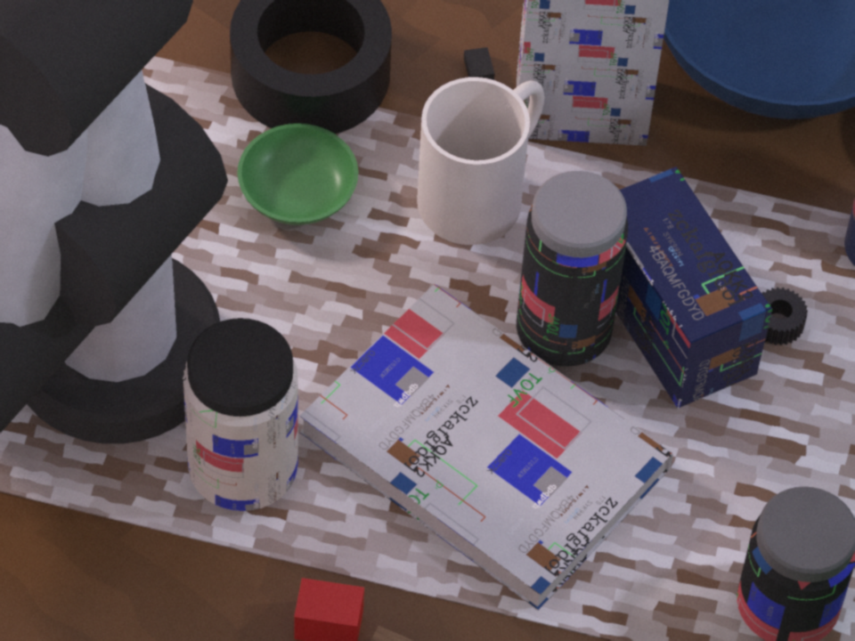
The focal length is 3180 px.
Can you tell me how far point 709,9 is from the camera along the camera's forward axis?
7.608ft

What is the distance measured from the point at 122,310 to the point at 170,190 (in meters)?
0.104

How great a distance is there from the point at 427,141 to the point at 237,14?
200 mm

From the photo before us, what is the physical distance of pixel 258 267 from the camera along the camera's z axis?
2.191m

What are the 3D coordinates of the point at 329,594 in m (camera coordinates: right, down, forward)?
(-0.062, 0.174, 2.021)

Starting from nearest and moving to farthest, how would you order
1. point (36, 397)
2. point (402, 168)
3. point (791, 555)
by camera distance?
point (791, 555)
point (36, 397)
point (402, 168)

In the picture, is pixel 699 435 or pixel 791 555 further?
pixel 699 435

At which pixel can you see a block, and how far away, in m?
(478, 63), 2.284 m

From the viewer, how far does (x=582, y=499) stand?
2.074 metres

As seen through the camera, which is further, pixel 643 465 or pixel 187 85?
pixel 187 85

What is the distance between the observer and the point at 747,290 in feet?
6.873

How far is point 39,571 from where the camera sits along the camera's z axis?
2.058 meters

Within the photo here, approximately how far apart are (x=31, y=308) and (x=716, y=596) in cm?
48.1

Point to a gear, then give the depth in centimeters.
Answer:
(789, 310), 217.4 centimeters

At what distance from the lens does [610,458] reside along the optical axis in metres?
2.092

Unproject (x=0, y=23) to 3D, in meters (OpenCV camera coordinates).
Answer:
(-0.241, -0.167, 1.794)

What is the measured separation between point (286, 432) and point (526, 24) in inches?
13.32

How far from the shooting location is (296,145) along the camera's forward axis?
2.238m

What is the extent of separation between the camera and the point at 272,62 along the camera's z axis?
222.8 cm
